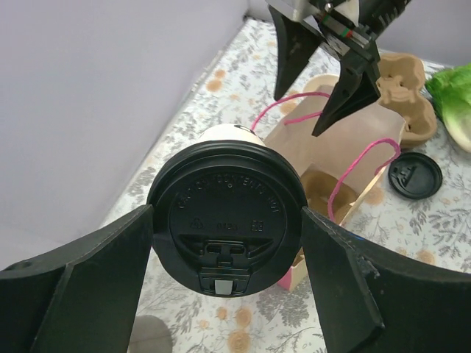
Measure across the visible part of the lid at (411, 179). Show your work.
Actual span ~ 9.0 cm
Opposite edges: (399, 192), (431, 159)
Apparent span = sqrt((431 - 399)**2 + (192 - 159)**2) = 46 px
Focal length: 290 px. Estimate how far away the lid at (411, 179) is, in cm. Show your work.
Distance = focal length * actual span / apparent span = 290 * 9.0 / 46 = 56.7 cm
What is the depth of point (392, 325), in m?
0.07
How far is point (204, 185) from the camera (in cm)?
13.8
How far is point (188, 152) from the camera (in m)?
0.14
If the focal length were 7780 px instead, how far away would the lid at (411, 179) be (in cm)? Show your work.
Distance = focal length * actual span / apparent span = 7780 * 9.0 / 46 = 1522.2 cm
